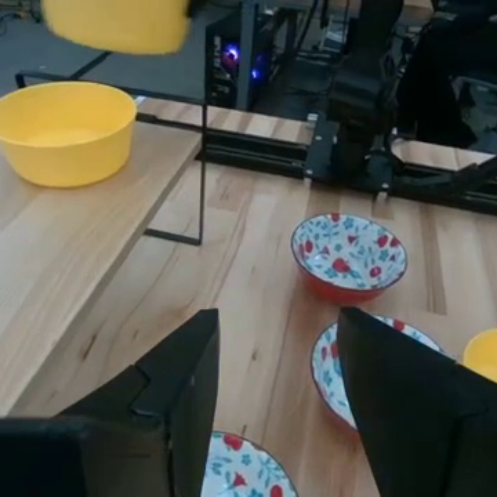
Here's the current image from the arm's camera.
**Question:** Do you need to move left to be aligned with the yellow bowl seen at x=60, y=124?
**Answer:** Yes

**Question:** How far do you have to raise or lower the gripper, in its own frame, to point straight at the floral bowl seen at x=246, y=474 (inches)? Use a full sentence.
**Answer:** The TCP, moving up or down in the gripper frame to center on the floral bowl seen at x=246, y=474, needs to go 7.8 in down.

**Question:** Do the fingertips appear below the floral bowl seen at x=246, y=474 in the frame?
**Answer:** No.

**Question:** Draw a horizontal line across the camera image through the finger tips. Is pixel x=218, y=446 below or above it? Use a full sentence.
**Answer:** In the camera image, pixel x=218, y=446 is below the finger tips.

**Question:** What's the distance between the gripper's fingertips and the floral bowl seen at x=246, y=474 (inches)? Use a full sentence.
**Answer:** The distance separating the floral bowl seen at x=246, y=474 from the fingertips is 9.6 in.

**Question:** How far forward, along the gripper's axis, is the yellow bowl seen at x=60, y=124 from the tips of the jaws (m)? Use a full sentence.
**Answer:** The approach-axis offset between the TCP and the yellow bowl seen at x=60, y=124 is 0.321 m.

